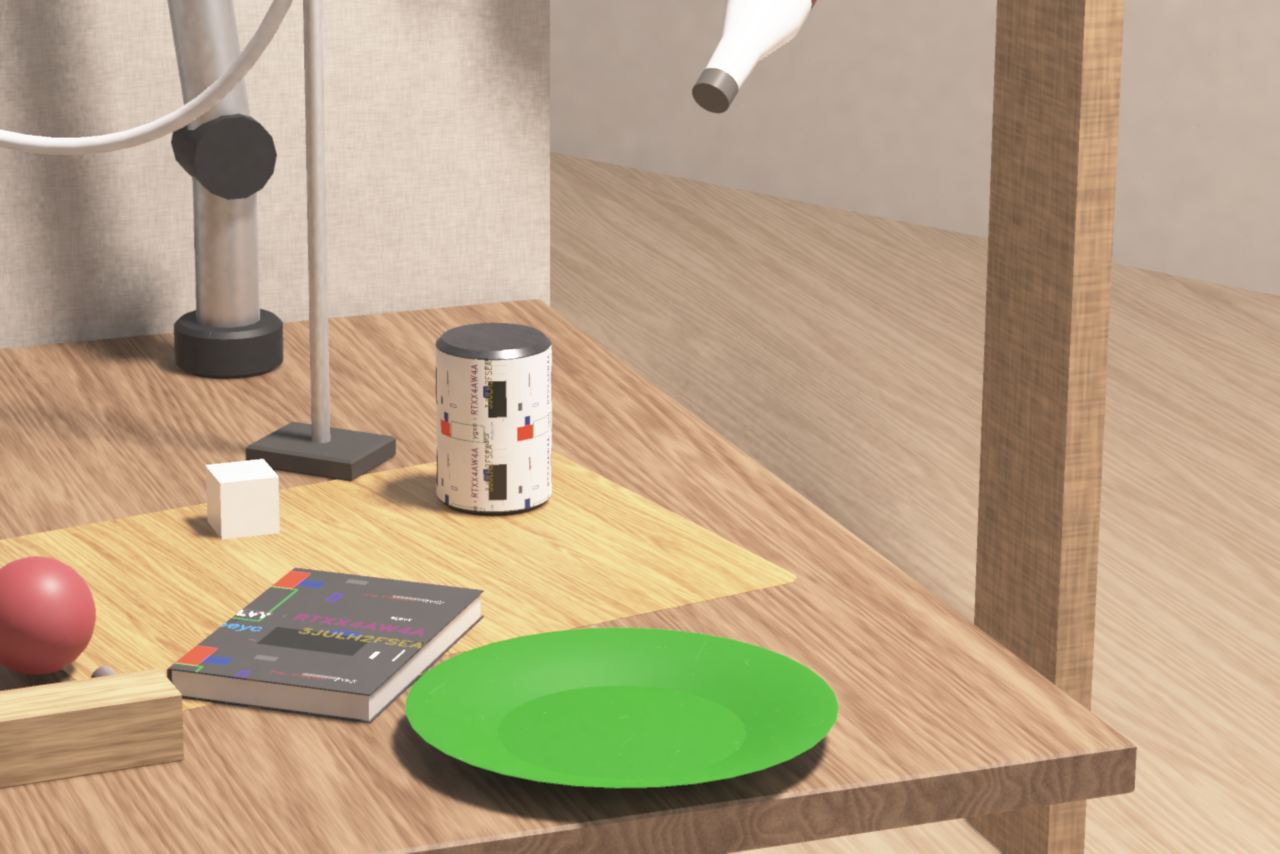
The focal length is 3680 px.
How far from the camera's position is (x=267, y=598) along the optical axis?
2152 mm

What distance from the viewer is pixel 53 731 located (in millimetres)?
1925

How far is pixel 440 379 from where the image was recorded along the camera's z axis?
2.341 meters

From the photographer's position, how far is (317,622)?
2114 mm

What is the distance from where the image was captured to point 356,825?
6.171ft

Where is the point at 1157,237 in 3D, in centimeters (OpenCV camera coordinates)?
(85.3, -31.2, 606.5)

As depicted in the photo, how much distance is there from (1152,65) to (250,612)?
4.070 meters

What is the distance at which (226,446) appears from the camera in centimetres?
248.9

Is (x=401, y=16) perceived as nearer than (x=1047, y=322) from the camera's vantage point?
Yes

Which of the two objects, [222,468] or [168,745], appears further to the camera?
[222,468]

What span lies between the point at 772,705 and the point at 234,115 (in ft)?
2.548

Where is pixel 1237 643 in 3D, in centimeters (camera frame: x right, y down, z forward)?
(71.8, 26.0, 441.9)

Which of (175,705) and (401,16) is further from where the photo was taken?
(401,16)

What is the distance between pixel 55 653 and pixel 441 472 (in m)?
0.379

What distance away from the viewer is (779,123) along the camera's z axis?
652.0 centimetres

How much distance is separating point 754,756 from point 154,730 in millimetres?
318

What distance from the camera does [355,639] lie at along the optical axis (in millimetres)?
2088
